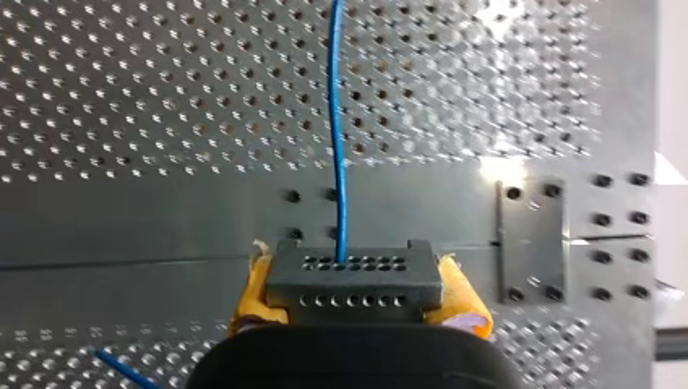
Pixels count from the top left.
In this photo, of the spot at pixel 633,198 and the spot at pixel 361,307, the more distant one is the spot at pixel 633,198.
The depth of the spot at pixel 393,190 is 38.2 cm.
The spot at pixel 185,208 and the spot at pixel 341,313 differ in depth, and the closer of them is the spot at pixel 341,313.
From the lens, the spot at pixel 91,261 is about 38.5 cm away.
